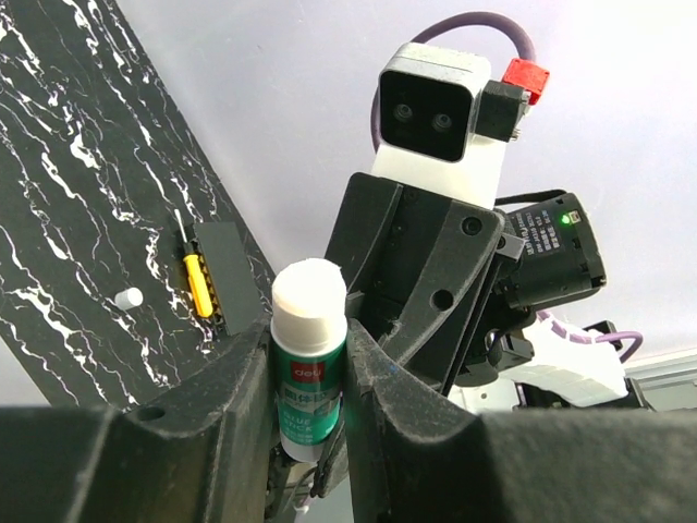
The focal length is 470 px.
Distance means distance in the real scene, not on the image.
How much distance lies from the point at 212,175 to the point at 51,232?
1.080ft

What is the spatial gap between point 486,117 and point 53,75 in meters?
0.518

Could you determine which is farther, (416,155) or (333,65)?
(333,65)

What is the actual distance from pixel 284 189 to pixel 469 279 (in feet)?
2.095

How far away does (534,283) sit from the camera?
10.65 inches

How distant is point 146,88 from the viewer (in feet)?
2.158

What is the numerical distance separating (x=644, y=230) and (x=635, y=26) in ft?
0.937

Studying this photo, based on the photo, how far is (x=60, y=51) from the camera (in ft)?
1.728

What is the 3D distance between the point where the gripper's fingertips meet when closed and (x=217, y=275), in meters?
0.508

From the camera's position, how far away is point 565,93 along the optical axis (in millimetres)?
655

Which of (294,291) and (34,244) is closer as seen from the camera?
(294,291)

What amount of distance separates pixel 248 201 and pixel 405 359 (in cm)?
66.8

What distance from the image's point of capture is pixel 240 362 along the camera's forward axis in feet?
0.326

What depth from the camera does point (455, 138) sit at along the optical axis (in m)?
0.204

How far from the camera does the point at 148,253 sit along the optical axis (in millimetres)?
558

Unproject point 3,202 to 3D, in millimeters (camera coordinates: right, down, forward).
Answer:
(-315, -55, 406)

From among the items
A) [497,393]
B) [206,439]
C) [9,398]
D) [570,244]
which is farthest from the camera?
[497,393]

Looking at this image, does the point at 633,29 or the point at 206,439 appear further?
the point at 633,29

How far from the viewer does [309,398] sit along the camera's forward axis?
0.123m

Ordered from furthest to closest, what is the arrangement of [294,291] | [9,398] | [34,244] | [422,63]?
[34,244]
[9,398]
[422,63]
[294,291]

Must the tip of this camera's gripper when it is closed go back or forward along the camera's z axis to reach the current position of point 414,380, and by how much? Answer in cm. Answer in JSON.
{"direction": "back", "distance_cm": 5.8}

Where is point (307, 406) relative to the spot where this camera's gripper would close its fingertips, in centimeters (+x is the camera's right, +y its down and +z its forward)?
(0.2, 2.0, -2.3)

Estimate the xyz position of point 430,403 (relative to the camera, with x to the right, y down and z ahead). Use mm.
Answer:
(14, 24, 80)

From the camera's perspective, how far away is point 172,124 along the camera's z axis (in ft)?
2.267

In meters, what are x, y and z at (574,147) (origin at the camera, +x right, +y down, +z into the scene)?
(0.318, -0.161, 0.687)

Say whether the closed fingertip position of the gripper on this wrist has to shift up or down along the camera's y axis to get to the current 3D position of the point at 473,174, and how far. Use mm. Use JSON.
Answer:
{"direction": "up", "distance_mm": 57}

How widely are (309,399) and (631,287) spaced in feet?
2.597
